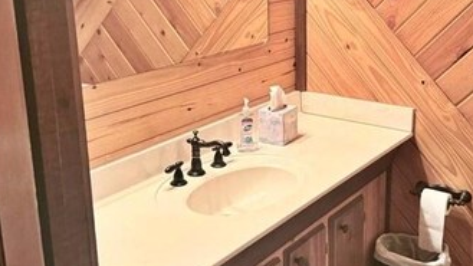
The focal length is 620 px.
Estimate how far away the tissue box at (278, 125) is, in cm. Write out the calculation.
Edges: (284, 106), (284, 145)
True span ≈ 15.2 cm
Span in pixels = 145 - 106 = 39 px
Depth = focal length · true span / span in pixels = 620 · 15.2 / 39 = 241.6 cm
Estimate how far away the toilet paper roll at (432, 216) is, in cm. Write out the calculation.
Edges: (436, 189), (427, 251)
True span ≈ 24.6 cm
Span in pixels = √((436 - 427)² + (251 - 189)²) = 63 px
Depth = focal length · true span / span in pixels = 620 · 24.6 / 63 = 242.1 cm
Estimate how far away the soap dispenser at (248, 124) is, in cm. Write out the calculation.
Edges: (248, 99), (245, 151)
True span ≈ 20.2 cm
Span in pixels = √((248 - 245)² + (151 - 99)²) = 52 px
Depth = focal length · true span / span in pixels = 620 · 20.2 / 52 = 240.8 cm
